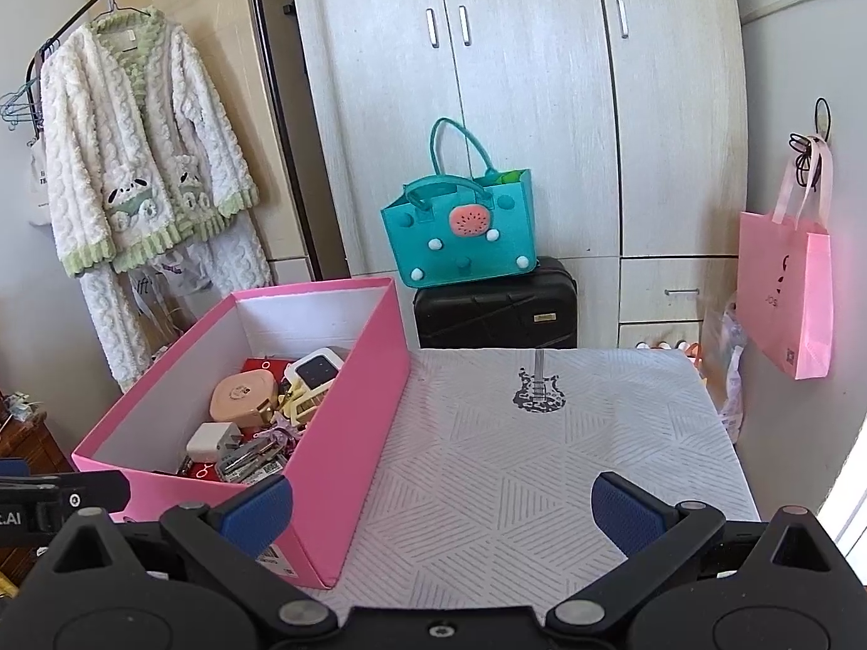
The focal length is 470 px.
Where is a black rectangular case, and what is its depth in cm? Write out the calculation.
Position in the image: (531, 310)
Opposite edges: (414, 302), (577, 302)
Span in the image = 577 - 414 = 163 px
Actual span ≈ 34.8 cm
Depth = focal length · actual span / span in the image = 470 · 34.8 / 163 = 100.3 cm
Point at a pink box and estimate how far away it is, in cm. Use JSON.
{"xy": [140, 437], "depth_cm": 35.3}
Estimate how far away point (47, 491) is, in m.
0.122
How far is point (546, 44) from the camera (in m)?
0.824
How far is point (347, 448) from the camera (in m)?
0.332
